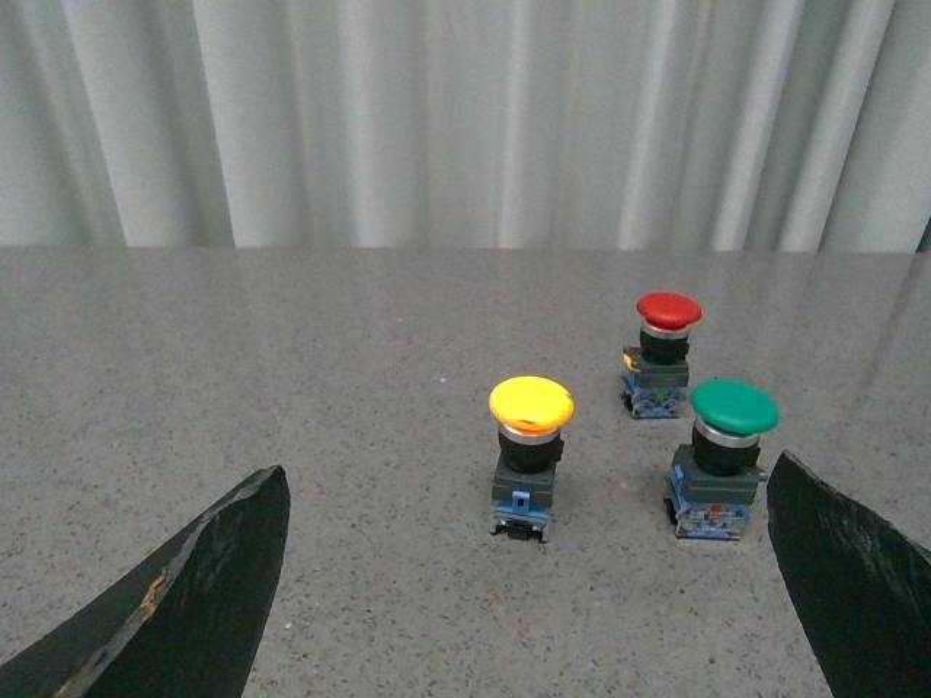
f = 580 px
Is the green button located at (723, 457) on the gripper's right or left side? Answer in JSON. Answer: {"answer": "right"}
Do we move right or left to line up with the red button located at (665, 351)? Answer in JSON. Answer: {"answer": "right"}
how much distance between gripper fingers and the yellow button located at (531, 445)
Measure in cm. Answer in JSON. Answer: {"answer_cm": 16.1}
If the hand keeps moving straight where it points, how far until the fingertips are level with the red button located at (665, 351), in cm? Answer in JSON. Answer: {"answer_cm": 23.2}
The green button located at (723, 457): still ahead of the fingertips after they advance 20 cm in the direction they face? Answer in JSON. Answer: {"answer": false}
